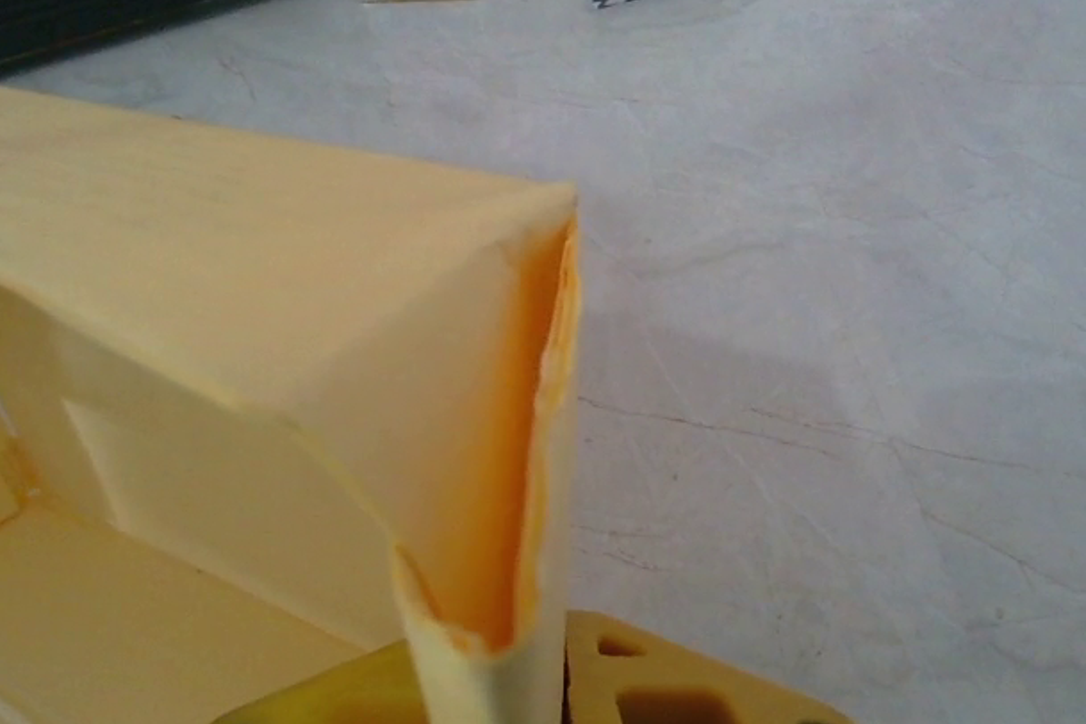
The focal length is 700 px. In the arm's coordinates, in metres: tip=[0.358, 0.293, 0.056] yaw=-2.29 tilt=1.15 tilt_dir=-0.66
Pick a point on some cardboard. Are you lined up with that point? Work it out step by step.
Cardboard: pixel (261, 366)
Where the gripper would land, going straight down: (523, 655)
Offset right in the image ≈ -0.012 m
Offset up in the image ≈ 0.003 m
Image right, in the arm's axes = (cos(yaw), sin(yaw)) = (cos(-2.29), sin(-2.29)) = (-0.659, -0.752)
Image up, in the arm's axes = (-sin(yaw), cos(yaw)) = (0.752, -0.659)
Move = offset right · image right + offset up · image up = -0.012 · (-0.659, -0.752) + 0.003 · (0.752, -0.659) = (0.010, 0.007) m
Target = tip + move = (0.358, 0.293) + (0.010, 0.007) = (0.368, 0.300) m
Distance to move = √(0.010² + 0.007²) = 0.012 m
Lined up (within 0.02 m)? 0.012 < 0.02, so yes
